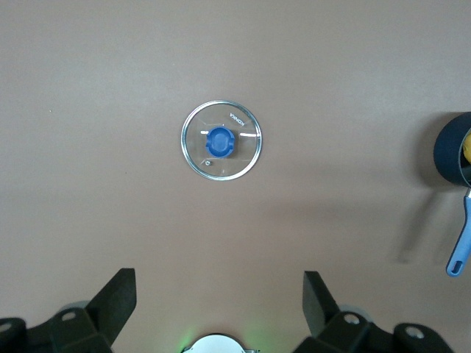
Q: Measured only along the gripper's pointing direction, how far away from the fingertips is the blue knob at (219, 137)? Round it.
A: 41 centimetres
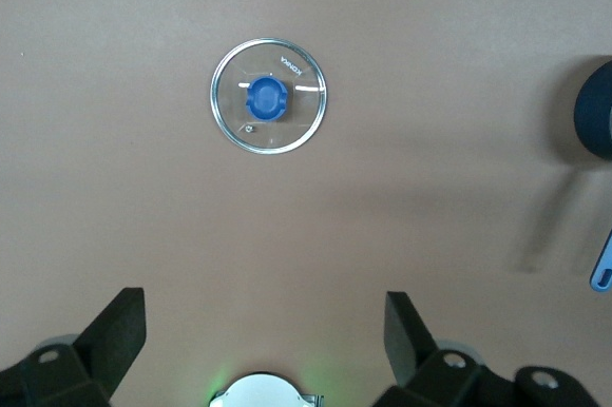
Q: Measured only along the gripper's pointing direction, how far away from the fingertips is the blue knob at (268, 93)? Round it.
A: 41 centimetres
